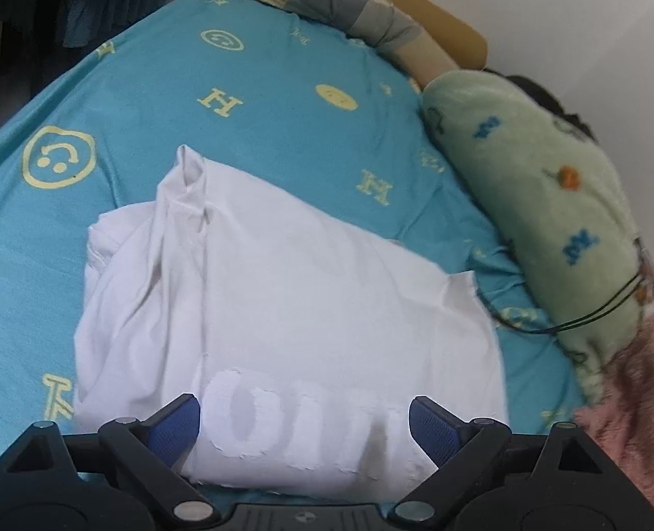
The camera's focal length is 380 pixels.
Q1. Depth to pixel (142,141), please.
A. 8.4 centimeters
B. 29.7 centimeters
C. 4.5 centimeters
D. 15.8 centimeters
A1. B.

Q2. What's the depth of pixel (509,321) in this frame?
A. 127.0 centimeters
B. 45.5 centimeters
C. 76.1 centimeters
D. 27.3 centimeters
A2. B.

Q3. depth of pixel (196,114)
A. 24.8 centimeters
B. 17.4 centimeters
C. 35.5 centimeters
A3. C.

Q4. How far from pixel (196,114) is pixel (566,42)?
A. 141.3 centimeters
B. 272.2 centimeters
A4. A.

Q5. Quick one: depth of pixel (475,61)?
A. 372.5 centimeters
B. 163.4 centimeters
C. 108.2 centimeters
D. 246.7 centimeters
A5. C.

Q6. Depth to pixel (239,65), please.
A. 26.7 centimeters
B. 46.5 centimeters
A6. B.

